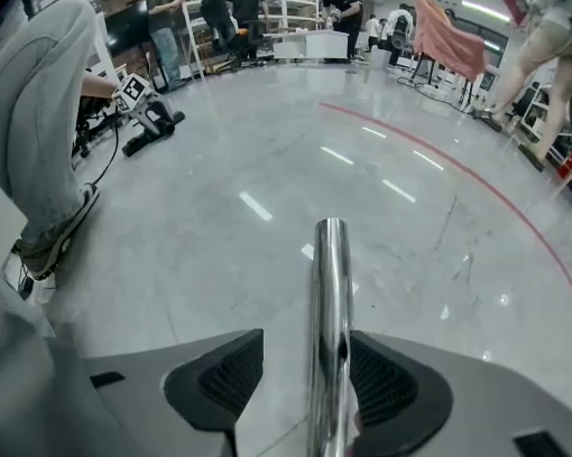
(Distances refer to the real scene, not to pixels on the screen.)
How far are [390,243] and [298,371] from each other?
159 mm

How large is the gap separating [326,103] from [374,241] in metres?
0.506

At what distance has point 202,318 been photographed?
0.473 ft

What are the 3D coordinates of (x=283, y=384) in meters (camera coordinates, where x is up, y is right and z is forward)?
(-0.126, -0.006, 0.104)

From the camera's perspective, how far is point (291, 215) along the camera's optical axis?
0.674ft

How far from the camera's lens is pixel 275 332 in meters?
0.131

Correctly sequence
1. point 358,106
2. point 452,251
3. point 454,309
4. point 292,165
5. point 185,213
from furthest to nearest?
1. point 358,106
2. point 292,165
3. point 185,213
4. point 452,251
5. point 454,309

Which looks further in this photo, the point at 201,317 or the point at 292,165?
the point at 292,165

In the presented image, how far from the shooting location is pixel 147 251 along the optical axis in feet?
0.670

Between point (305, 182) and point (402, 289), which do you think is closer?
point (402, 289)

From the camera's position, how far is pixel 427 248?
6.17 inches

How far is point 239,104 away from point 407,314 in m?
0.736

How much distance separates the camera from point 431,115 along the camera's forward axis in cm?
44.2

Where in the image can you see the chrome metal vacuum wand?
[329,335]

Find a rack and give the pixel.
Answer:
[446,33]

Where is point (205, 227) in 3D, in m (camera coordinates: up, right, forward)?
(0.002, -0.104, 0.212)

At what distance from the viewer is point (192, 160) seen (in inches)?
12.92

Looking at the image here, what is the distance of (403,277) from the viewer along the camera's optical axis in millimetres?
143

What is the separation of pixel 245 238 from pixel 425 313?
208mm
